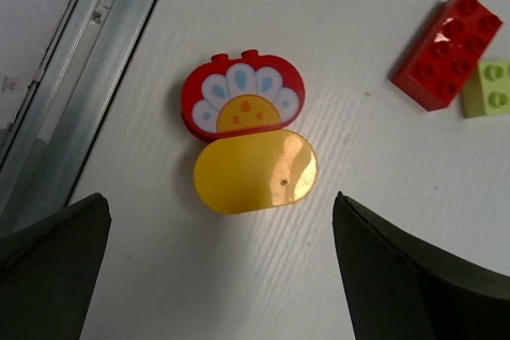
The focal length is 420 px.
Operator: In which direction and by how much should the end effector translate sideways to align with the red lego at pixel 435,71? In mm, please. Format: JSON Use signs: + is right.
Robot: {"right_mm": 117}
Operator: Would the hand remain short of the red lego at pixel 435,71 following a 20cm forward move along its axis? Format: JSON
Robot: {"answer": false}
